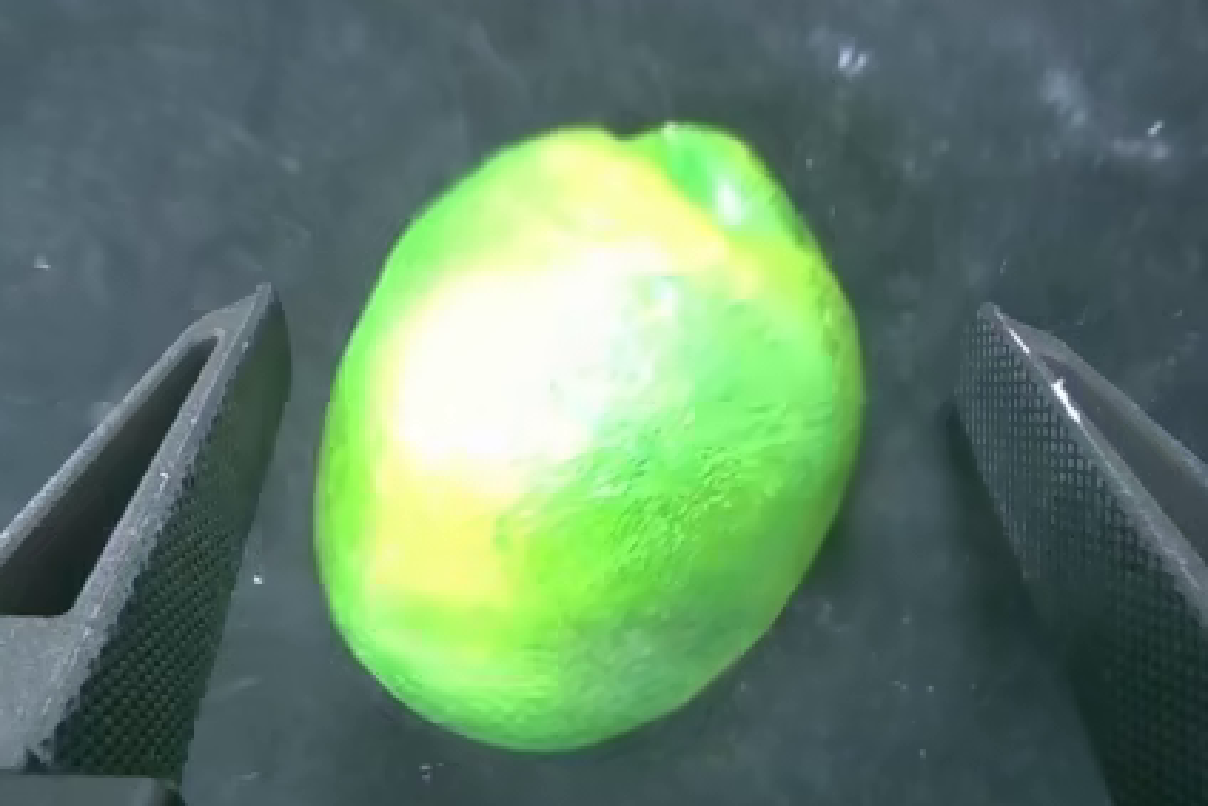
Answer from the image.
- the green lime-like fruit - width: 5.4 cm.
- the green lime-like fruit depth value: 8.5 cm.
